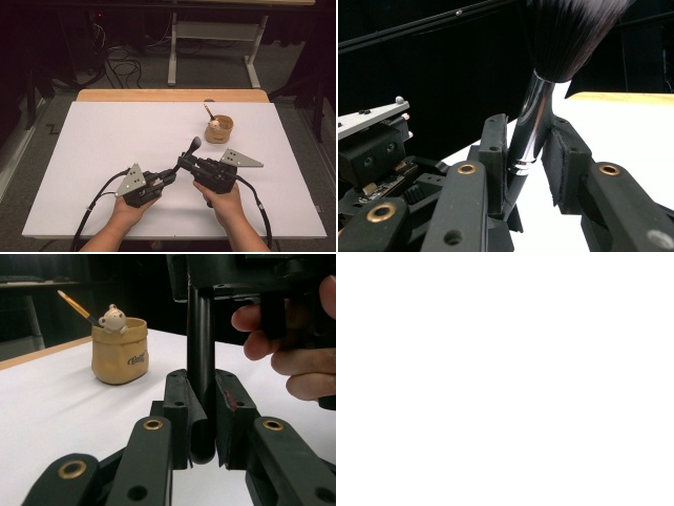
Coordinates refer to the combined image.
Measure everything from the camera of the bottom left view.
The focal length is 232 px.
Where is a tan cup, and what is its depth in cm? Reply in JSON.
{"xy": [118, 355], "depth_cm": 30.5}
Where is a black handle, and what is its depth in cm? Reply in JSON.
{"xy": [200, 346], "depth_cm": 8.8}
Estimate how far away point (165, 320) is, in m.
1.333
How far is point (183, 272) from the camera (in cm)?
11.7
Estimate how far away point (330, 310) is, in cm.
12.7
